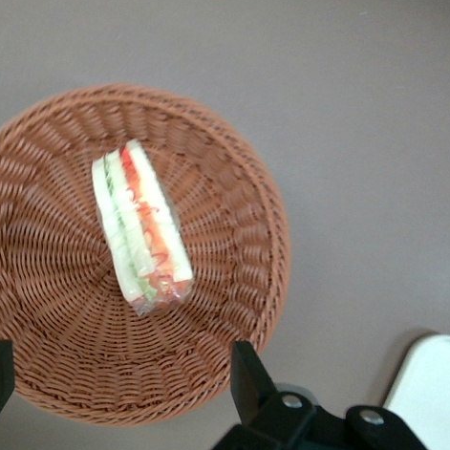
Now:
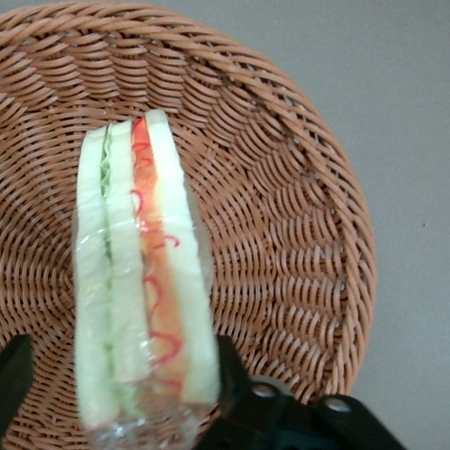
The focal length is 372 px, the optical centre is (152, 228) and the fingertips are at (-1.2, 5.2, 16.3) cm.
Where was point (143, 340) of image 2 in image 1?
[148, 257]
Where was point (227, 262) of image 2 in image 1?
[197, 226]
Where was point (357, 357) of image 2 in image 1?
[286, 266]
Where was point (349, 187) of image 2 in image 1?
[256, 163]
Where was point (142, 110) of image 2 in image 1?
[124, 141]
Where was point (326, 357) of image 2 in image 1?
[268, 272]
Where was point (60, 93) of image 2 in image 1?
[71, 141]
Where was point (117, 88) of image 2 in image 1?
[106, 130]
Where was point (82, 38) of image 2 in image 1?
[81, 109]
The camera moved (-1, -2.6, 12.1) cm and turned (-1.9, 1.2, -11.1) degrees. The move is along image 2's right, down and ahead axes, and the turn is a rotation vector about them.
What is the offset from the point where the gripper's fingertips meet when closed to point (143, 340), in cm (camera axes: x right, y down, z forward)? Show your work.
In image 1: (148, 257)
Lens distortion: small
Without the rotation = (148, 257) rotated by (1.9, -1.2, 11.1) degrees = (136, 243)
Parallax in y = 243 − 340 = -97 px
Pixels from centre = 243 − 228 = 15 px
Depth = (focal length × move down − pixels from centre × move ahead) ÷ parallax = (372 × (-2.6) − 15 × 12.1) ÷ (-97) = (-967.2 − 181.5) ÷ (-97) = -1148.7 ÷ (-97) = 11.8 cm
Right of the camera = (x − centre x) × depth ÷ focal length = (143 − 152) × 11.8 ÷ 372 = -0.3 cm
Down from the camera = (y − centre y) × depth ÷ focal length = (340 − 228) × 11.8 ÷ 372 = 3.6 cm
Offset = (right, down, depth) − fingertips = (-0.3, 3.6, 11.8) − (-1.2, 5.2, 16.3) = (0.9, -1.6, -4.5) cm
If I closed now, would that point be between the fingertips? no
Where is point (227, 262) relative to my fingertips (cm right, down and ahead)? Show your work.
In image 1: (197, 226)
Lens distortion: small
Without the rotation = (197, 226) rotated by (1.9, -1.2, 11.1) degrees = (190, 222)
Parallax in y = 222 − 262 = -40 px
Pixels from centre = 222 − 228 = -6 px
Depth = (focal length × move down − pixels from centre × move ahead) ÷ parallax = (372 × (-2.6) − (-6) × 12.1) ÷ (-40) = (-967.2 − (-72.6)) ÷ (-40) = -894.6 ÷ (-40) = 22.4 cm
Right of the camera = (x − centre x) × depth ÷ focal length = (227 − 152) × 22.4 ÷ 372 = 4.5 cm
Down from the camera = (y − centre y) × depth ÷ focal length = (262 − 228) × 22.4 ÷ 372 = 2.0 cm
Offset = (right, down, depth) − fingertips = (4.5, 2.0, 22.4) − (-1.2, 5.2, 16.3) = (5.7, -3.2, 6.1) cm
If I closed now, would that point be between the fingertips? no
